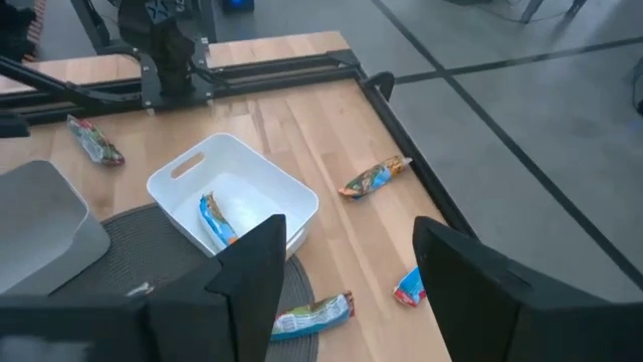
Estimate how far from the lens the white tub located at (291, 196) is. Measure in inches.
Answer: 18.1 inches
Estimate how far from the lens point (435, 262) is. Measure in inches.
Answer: 3.5 inches
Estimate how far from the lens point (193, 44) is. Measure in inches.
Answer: 21.9 inches
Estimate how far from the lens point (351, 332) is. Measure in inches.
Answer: 16.0 inches
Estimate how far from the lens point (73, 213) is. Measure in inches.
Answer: 18.0 inches
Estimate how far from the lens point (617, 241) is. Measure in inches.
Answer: 61.9 inches
